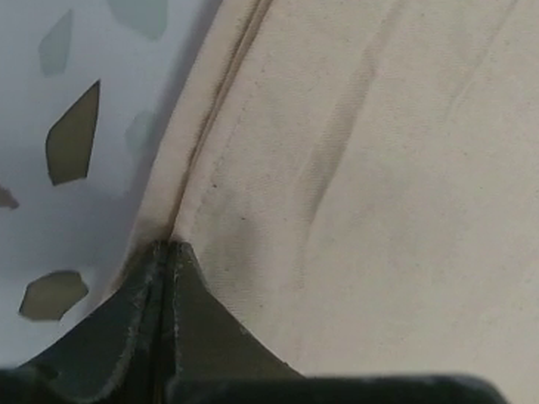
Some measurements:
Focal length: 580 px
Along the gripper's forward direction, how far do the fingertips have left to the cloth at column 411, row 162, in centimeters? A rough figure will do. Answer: 2
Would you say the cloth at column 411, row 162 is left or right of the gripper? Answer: right
